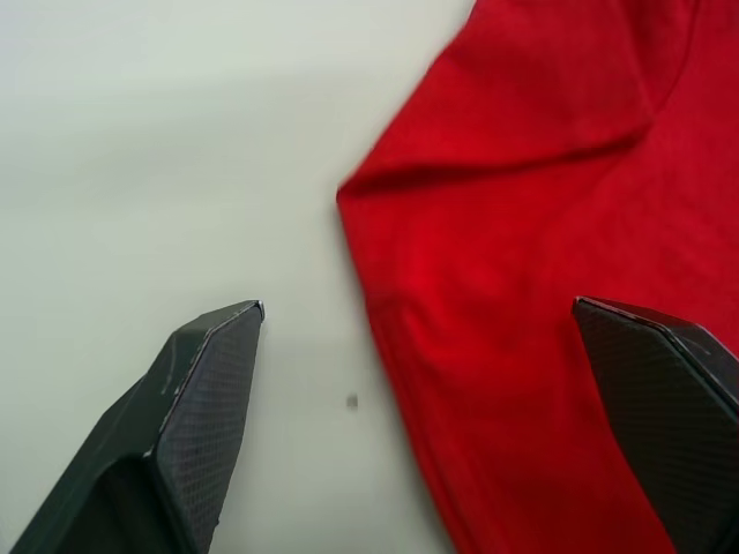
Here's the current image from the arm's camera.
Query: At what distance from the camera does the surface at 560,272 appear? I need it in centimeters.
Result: 10.9 centimeters.
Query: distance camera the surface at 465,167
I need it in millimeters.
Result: 116 millimeters.
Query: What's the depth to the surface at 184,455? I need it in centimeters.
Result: 6.2 centimeters.
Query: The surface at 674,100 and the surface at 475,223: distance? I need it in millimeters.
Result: 76 millimeters.
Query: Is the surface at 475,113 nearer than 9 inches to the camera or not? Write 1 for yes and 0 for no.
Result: 1
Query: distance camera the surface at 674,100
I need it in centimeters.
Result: 13.2 centimeters.
